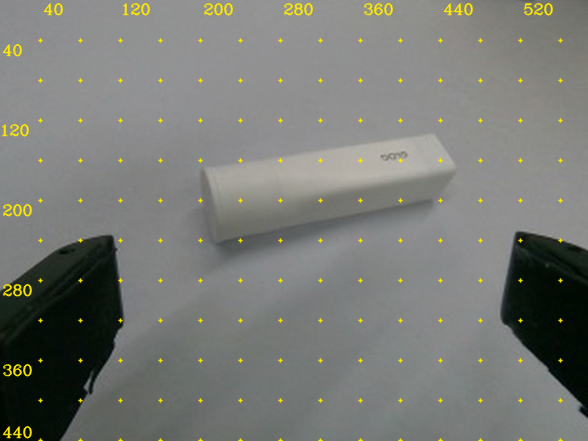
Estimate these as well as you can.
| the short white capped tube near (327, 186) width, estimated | 1.0 inches |
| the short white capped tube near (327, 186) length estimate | 3.6 inches |
